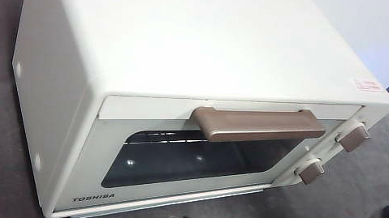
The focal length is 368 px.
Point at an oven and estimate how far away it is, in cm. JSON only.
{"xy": [182, 65], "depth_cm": 27.5}
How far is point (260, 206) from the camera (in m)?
0.52
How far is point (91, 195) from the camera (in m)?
0.35
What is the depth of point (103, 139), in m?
0.27
